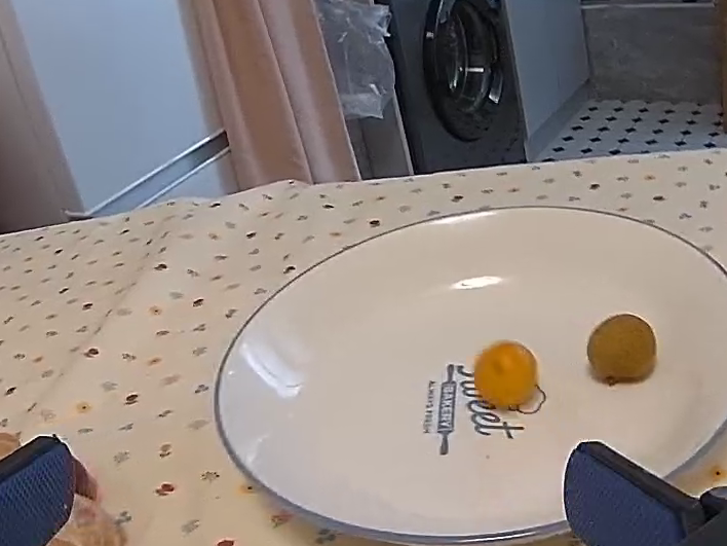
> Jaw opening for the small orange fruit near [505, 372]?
26 millimeters.
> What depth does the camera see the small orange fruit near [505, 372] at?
288 millimeters.
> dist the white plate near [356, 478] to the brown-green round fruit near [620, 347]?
113 millimeters.
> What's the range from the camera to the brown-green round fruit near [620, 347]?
278 millimeters.
